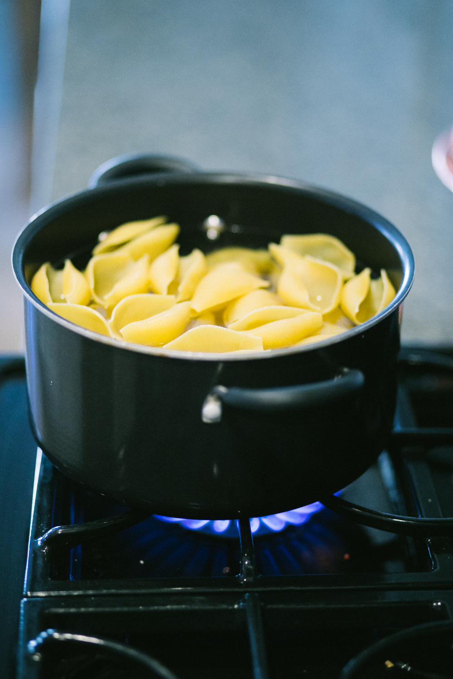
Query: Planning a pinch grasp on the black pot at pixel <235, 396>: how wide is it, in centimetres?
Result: Probably around 22.4 cm.
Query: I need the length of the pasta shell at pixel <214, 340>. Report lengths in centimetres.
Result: That's around 5.6 cm.
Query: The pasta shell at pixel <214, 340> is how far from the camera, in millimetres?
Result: About 613 mm.
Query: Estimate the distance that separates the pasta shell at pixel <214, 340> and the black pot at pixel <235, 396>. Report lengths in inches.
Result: They're about 3.0 in apart.
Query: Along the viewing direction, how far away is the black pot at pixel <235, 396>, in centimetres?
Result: Its depth is about 54.3 cm.
